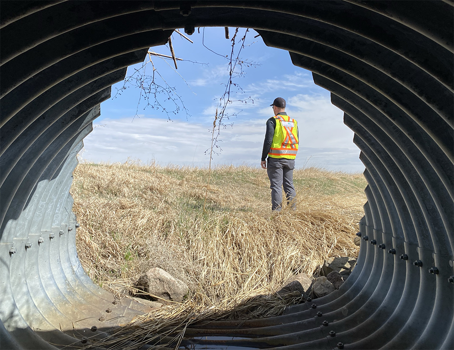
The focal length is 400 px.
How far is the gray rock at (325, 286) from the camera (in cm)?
493.8
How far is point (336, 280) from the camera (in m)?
5.227
